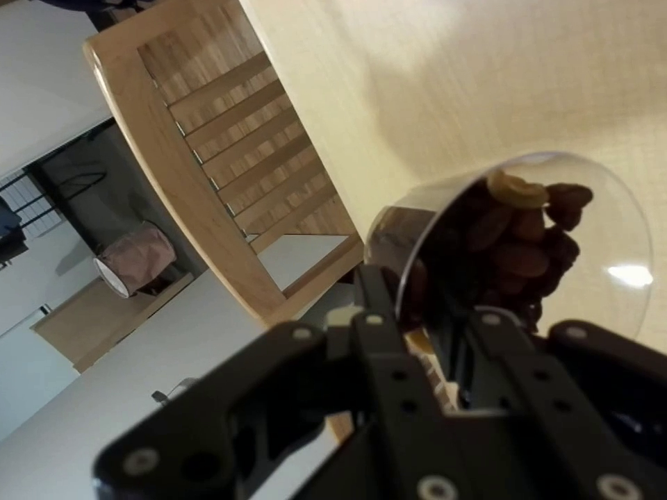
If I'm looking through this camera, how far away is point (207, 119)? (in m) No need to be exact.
Somewhere near 0.71 meters.
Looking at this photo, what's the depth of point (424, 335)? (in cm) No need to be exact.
It's about 17 centimeters away.
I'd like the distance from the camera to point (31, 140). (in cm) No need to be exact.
Its depth is about 196 centimeters.
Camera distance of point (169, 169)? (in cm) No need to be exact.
It's 67 centimeters away.
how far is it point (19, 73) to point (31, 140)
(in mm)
Just about 253 millimeters.
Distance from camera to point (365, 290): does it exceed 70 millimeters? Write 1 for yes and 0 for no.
1
